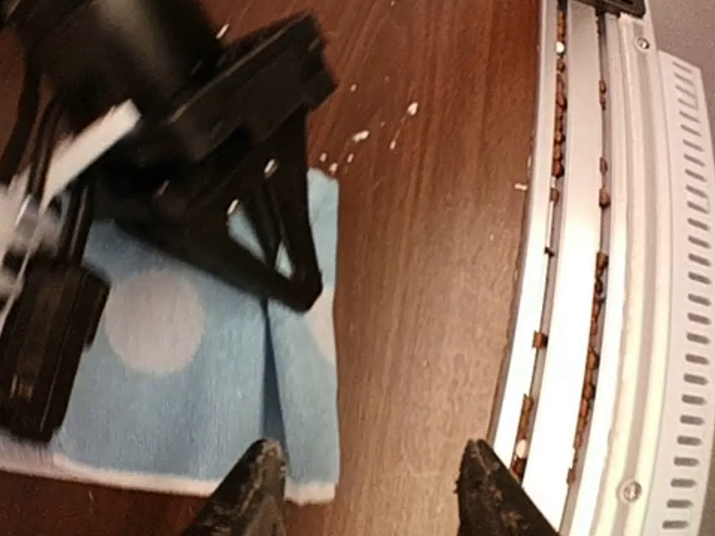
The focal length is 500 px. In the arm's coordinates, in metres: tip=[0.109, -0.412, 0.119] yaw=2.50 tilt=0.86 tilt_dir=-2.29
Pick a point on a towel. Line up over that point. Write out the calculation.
Towel: pixel (191, 375)
Going straight down, the gripper lands at: (345, 444)
Gap right in the image ≈ -0.063 m
Gap up in the image ≈ 0.024 m
Image right, in the arm's axes = (cos(yaw), sin(yaw)) = (cos(2.50), sin(2.50)) = (-0.801, 0.598)
Image up, in the arm's axes = (-sin(yaw), cos(yaw)) = (-0.598, -0.801)
Move = gap right * image right + gap up * image up = -0.063 * (-0.801, 0.598) + 0.024 * (-0.598, -0.801) = (0.036, -0.057) m
New position = tip + move = (0.109, -0.412) + (0.036, -0.057) = (0.145, -0.469) m
Length of the move = sqrt(0.036^2 + (-0.057)^2) = 0.067 m
Lined up to begin with (within 0.02 m)? 0.067 >= 0.02, so no
